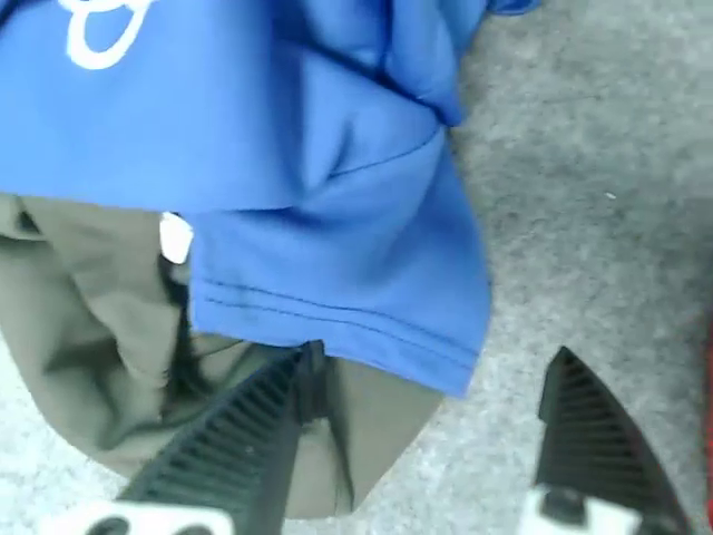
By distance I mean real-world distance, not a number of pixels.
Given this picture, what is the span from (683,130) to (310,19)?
0.134 metres

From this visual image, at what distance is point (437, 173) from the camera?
15.8cm

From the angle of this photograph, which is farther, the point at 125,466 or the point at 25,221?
the point at 125,466

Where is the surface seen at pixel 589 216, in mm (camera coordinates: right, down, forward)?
(82, -18, 177)

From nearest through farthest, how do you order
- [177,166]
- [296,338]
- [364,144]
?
1. [177,166]
2. [364,144]
3. [296,338]

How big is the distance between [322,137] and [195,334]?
0.282ft

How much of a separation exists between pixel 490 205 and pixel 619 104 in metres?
0.053

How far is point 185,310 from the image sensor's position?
158 mm

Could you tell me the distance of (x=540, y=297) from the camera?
0.184m

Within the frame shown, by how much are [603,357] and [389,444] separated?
0.086 meters

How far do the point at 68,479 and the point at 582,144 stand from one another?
0.241 metres

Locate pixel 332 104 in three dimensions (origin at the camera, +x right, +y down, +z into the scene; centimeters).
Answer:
(-0.5, -3.9, 12.0)

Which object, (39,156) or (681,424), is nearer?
(39,156)

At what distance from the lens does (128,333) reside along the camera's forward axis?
15.9cm

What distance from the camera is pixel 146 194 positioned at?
11.2 cm

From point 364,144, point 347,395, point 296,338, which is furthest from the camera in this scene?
point 347,395

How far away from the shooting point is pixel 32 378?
0.519 feet

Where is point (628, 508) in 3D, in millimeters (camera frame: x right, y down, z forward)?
(42, 37, 77)

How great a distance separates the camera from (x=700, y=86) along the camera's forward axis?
0.167 meters

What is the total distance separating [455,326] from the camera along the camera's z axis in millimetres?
176

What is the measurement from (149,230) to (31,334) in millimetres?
61

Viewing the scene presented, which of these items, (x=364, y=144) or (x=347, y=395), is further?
(x=347, y=395)

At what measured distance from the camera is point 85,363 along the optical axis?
164 millimetres
